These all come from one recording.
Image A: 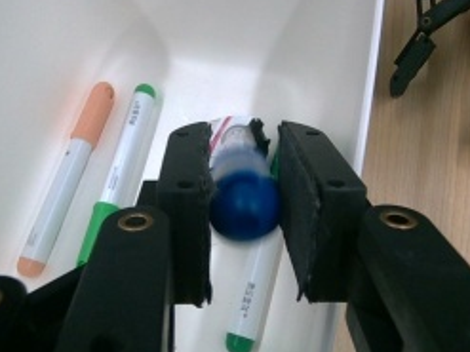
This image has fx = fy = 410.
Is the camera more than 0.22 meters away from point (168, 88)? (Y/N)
Y

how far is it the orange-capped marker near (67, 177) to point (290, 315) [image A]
0.157 meters

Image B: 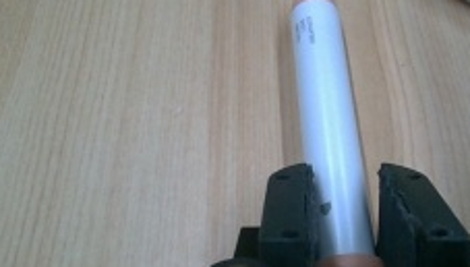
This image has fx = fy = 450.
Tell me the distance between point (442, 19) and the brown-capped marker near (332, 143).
0.078 meters

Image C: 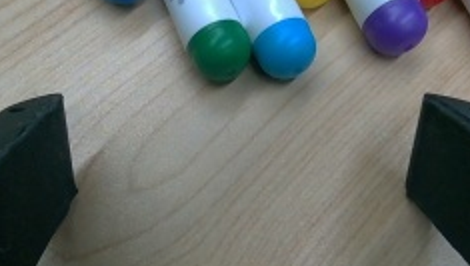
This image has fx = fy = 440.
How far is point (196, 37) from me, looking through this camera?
0.104 meters

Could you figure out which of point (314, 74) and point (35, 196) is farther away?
point (314, 74)

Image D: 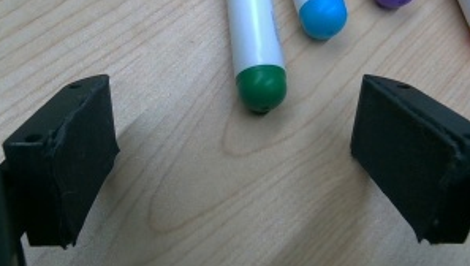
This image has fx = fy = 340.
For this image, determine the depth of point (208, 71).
0.113 meters

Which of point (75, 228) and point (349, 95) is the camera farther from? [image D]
point (349, 95)

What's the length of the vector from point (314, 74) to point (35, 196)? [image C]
0.074 meters

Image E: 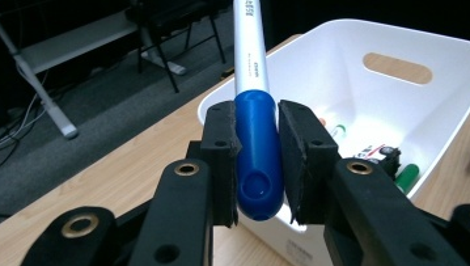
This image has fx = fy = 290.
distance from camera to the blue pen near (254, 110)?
0.116 meters

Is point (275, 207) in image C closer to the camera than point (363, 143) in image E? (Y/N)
Y

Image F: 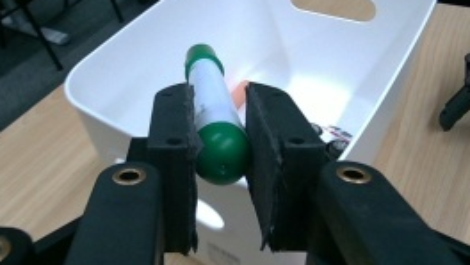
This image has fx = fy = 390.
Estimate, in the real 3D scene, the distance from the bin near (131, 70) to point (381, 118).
0.181 meters

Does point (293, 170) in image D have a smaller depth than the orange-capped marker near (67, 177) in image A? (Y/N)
Y

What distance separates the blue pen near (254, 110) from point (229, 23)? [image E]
2.596 meters

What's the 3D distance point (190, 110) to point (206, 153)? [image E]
0.430 meters

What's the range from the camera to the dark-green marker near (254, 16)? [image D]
0.104 meters

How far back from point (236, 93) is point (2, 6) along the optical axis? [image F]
1.443 meters

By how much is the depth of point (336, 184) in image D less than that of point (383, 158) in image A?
0.164 meters

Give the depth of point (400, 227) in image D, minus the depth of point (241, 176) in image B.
-0.023 meters

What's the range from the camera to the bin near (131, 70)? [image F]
0.294 meters

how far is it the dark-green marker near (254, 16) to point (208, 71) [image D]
0.023 meters

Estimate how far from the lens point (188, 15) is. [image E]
1.699 meters

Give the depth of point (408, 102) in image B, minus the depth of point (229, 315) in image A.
-0.104 meters

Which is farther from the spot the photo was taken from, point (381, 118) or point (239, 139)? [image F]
point (381, 118)

